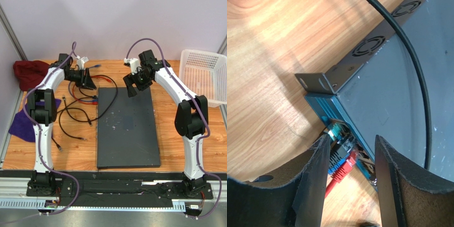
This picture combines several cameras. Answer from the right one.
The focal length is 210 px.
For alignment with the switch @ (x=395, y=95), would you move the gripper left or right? right
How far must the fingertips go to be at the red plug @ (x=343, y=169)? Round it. ~3 in
